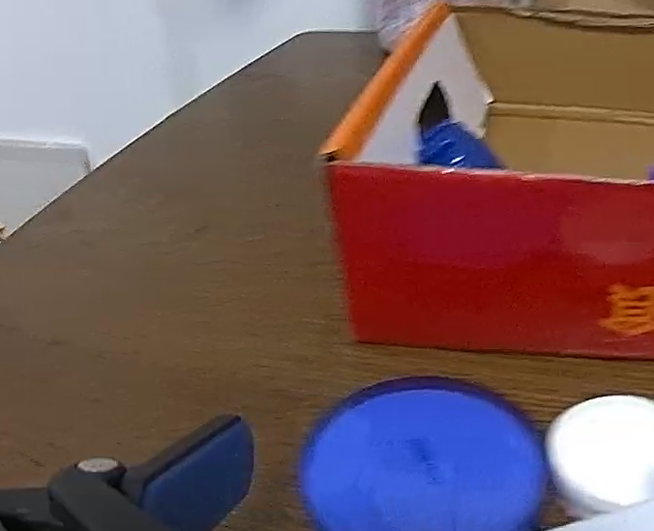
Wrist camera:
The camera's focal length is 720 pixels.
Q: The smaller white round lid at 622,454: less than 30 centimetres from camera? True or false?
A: true
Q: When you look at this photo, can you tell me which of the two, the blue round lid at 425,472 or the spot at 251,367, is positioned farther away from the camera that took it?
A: spot at 251,367
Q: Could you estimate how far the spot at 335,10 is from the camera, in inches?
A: 26.1
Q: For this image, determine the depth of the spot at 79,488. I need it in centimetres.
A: 9.3
